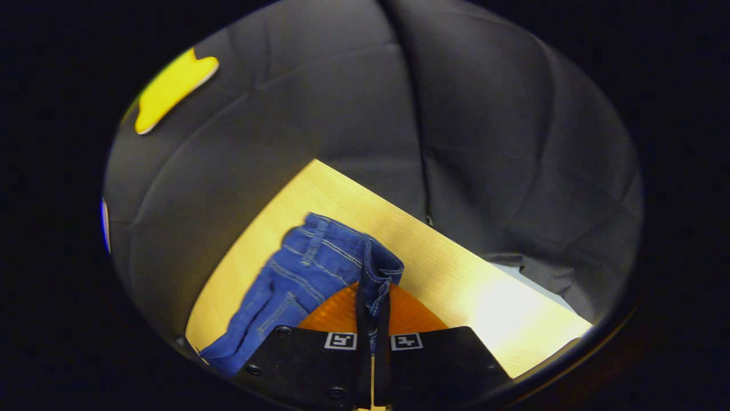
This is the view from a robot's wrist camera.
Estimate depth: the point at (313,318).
about 7.9 cm
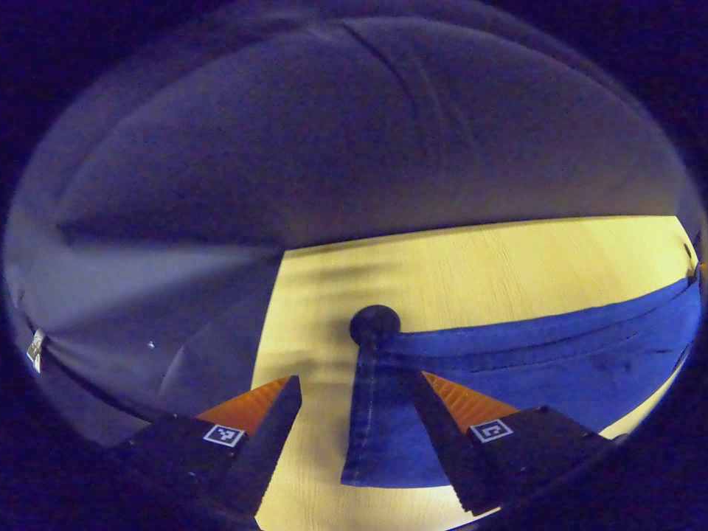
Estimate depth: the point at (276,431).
about 8.2 cm
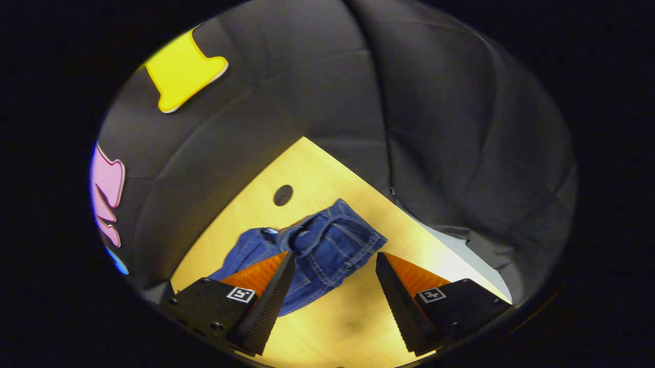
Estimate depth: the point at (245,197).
about 38.3 cm
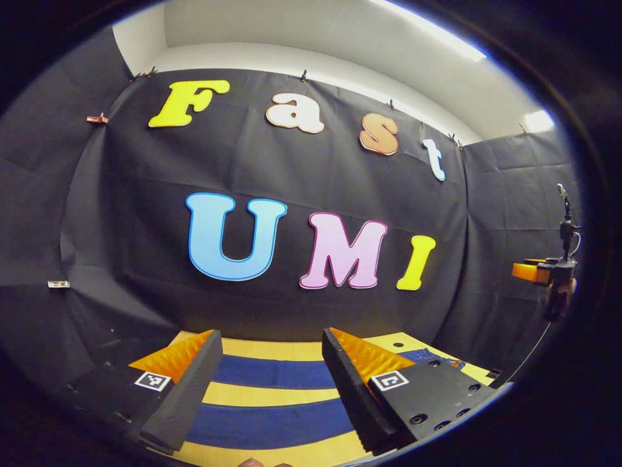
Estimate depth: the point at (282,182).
about 70.2 cm
